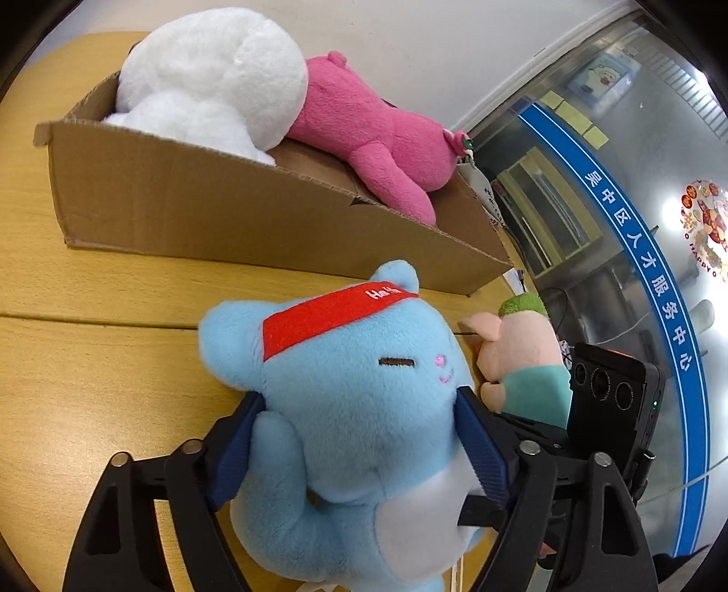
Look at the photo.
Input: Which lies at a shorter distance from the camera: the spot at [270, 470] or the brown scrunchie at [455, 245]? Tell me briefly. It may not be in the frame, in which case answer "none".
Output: none
Input: Depth of the spot at [160, 325] from the viewer? Round it. Tell me briefly.
Output: It's about 0.14 metres away.
Input: What's the distance to the spot at [232, 160] from the camera position? Round it. Tell me briefly.
Output: Around 0.10 metres.
